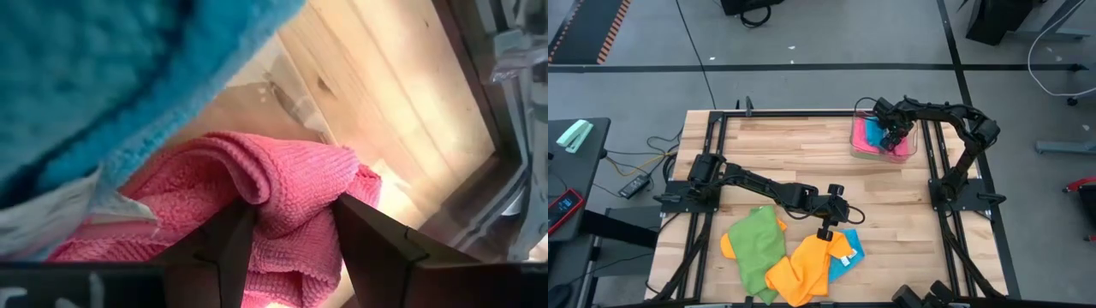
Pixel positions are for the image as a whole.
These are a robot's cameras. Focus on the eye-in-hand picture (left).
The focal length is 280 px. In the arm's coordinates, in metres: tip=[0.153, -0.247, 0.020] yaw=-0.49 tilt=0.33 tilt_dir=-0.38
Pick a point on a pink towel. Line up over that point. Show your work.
Pink towel: pixel (291, 183)
Spot straight below the gripper: (299, 202)
Offset right in the image ~ -0.009 m
Offset up in the image ~ 0.015 m
Image right, in the arm's axes = (cos(yaw), sin(yaw)) = (cos(-0.49), sin(-0.49)) = (0.882, -0.471)
Image up, in the arm's axes = (-sin(yaw), cos(yaw)) = (0.471, 0.882)
Move = offset right * image right + offset up * image up = -0.009 * (0.882, -0.471) + 0.015 * (0.471, 0.882) = (-0.001, 0.017) m
Goal = tip + move = (0.153, -0.247) + (-0.001, 0.017) = (0.152, -0.230) m
Distance to move = sqrt((-0.001)**2 + 0.017**2) = 0.017 m
Lined up already (within 0.02 m)? 0.017 < 0.02, so yes
